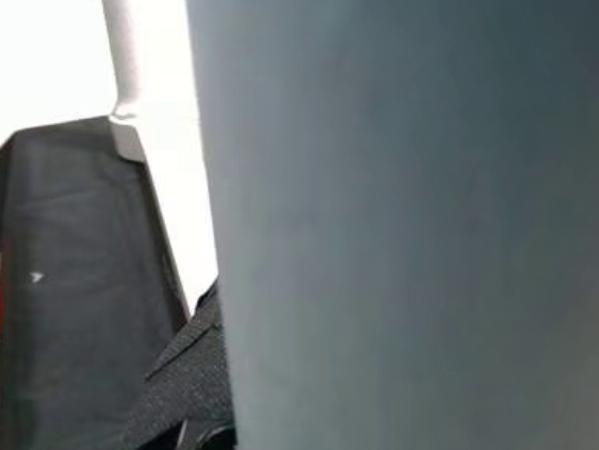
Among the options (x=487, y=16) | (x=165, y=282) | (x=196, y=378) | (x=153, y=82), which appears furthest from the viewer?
(x=153, y=82)

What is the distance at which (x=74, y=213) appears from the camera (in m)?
0.37

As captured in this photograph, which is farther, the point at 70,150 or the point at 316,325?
the point at 70,150

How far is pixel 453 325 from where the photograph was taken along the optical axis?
5.0 centimetres

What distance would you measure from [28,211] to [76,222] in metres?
0.03

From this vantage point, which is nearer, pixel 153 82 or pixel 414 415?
pixel 414 415

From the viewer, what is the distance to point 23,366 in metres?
0.28

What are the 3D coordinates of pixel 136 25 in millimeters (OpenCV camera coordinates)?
(-122, -149, 462)

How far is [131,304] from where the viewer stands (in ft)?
1.01

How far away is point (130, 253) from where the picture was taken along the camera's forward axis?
0.34m

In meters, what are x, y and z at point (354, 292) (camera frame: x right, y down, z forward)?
(0.004, 0.005, 0.051)

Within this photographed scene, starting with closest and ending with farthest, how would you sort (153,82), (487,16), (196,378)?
(487,16), (196,378), (153,82)

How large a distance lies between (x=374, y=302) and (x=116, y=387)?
0.24m

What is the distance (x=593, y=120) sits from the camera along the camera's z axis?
40mm

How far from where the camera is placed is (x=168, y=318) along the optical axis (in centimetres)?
30.0

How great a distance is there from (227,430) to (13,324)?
264 mm

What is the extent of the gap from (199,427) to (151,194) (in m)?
0.33

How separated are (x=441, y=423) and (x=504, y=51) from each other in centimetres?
3.3

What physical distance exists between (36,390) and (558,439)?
0.26 metres

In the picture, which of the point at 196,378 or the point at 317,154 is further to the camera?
the point at 196,378

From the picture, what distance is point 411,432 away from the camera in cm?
5.6

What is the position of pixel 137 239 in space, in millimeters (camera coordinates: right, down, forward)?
(-88, 7, 350)

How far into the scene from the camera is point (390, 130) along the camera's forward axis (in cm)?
4.3
